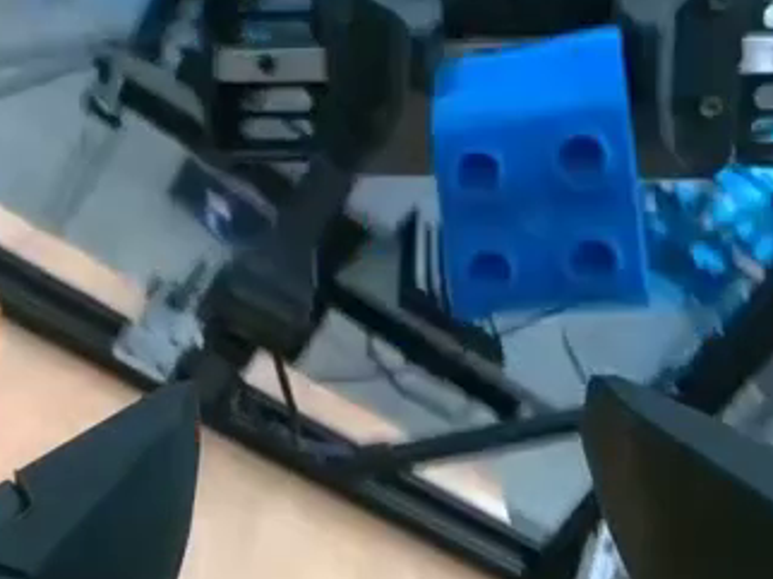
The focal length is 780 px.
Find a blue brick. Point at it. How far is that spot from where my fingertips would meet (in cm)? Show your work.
Where the fingertips would meet: at (388, 404), depth ≈ 11.0 cm
Blue brick: at (538, 164), depth ≈ 12.1 cm
Ahead = object depth - fingertip depth = 12.1 - 11.0 = 1.1 cm
Right of the fingertips ≈ 2.4 cm
Down from the fingertips ≈ -3.5 cm
Total distance = √(ahead² + right² + down²) = √(1.1² + 2.4² + (-3.5)²) = 4.4 cm
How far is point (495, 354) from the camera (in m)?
0.986
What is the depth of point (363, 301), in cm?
98.6
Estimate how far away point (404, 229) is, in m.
1.198
